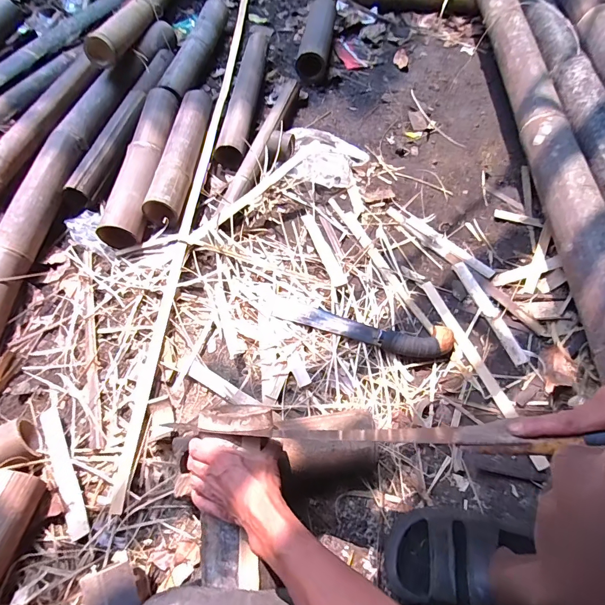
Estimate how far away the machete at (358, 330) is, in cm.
65.2
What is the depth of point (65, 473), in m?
0.56
